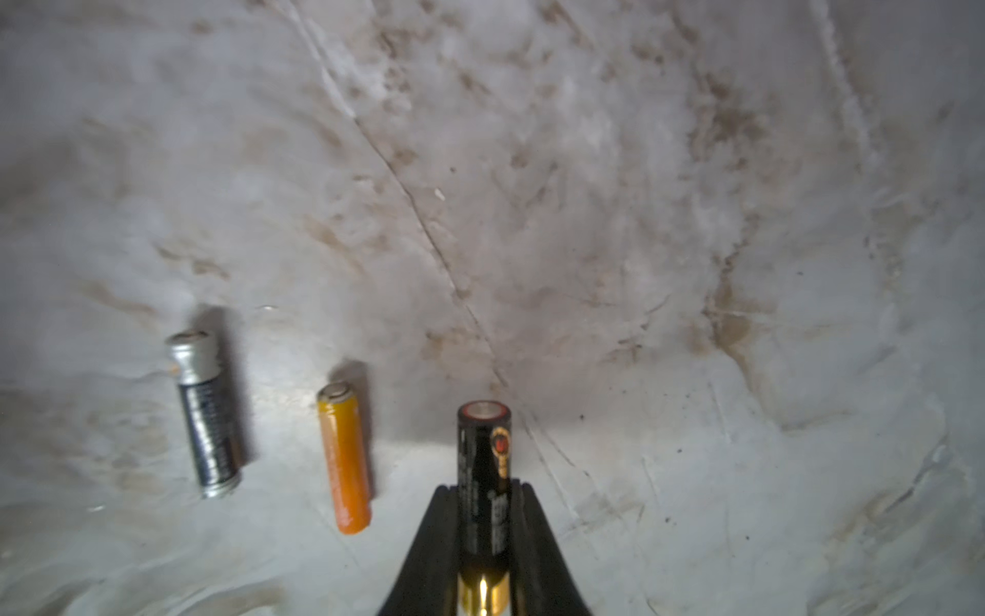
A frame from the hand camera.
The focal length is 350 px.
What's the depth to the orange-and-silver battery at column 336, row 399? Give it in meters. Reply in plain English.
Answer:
The orange-and-silver battery at column 336, row 399 is at a depth of 0.093 m.
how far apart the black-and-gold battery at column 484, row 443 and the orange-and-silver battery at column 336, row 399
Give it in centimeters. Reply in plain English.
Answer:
A straight line from the black-and-gold battery at column 484, row 443 to the orange-and-silver battery at column 336, row 399 would be 4.2 cm long.
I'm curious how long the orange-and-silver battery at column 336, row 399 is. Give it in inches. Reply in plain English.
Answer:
The longest visible dimension of the orange-and-silver battery at column 336, row 399 is 1.7 in.
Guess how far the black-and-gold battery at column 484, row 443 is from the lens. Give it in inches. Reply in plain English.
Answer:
The distance from the camera to the black-and-gold battery at column 484, row 443 is 3.2 in.
